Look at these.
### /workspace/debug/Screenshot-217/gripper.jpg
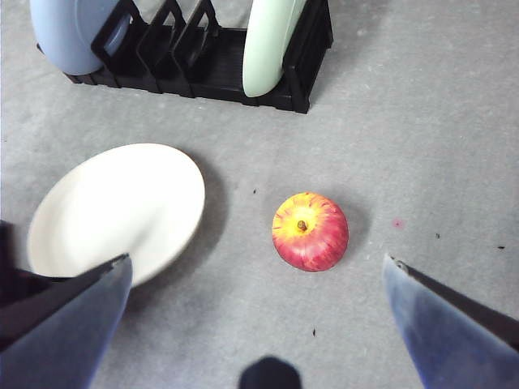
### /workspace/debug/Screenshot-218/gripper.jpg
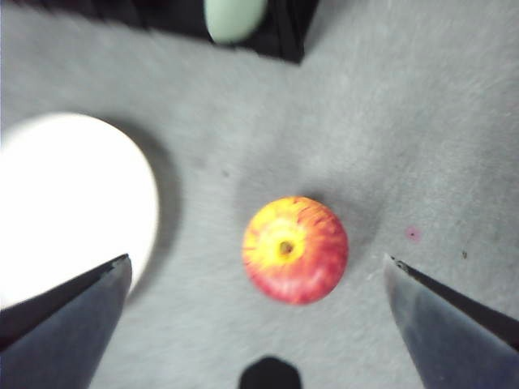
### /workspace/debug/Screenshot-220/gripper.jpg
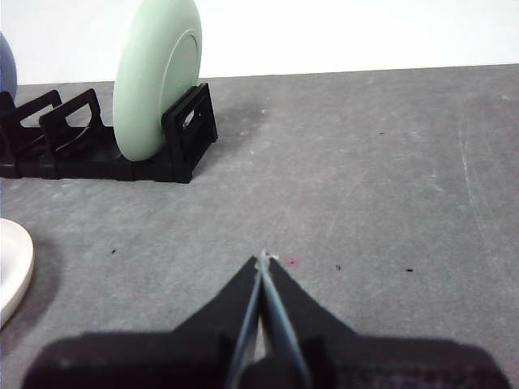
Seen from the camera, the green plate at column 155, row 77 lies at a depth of 34.3 cm.
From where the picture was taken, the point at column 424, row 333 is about 23.3 cm away.
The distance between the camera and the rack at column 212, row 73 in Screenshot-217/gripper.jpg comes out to 51.2 cm.
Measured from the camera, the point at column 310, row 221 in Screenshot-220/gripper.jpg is 33.5 cm away.
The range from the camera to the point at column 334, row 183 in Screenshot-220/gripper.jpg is 38.5 cm.
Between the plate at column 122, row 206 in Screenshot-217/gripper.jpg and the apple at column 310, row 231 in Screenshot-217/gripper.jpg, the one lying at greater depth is the plate.
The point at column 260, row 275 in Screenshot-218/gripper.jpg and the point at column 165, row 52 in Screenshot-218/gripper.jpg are 25.0 cm apart.
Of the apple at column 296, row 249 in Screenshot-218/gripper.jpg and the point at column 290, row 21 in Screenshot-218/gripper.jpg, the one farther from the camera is the point at column 290, row 21 in Screenshot-218/gripper.jpg.
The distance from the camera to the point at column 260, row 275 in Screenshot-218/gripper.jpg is 23.3 cm.
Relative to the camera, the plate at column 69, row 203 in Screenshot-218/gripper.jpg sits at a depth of 33.9 cm.
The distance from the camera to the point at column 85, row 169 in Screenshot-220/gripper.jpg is 43.2 cm.
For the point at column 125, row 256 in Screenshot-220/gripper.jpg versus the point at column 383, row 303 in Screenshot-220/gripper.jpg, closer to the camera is the point at column 383, row 303 in Screenshot-220/gripper.jpg.
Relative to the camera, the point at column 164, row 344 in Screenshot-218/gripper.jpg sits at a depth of 29.4 cm.
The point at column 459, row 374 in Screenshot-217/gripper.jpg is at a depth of 9.4 cm.
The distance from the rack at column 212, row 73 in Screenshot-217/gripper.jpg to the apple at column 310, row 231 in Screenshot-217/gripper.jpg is 29.9 cm.
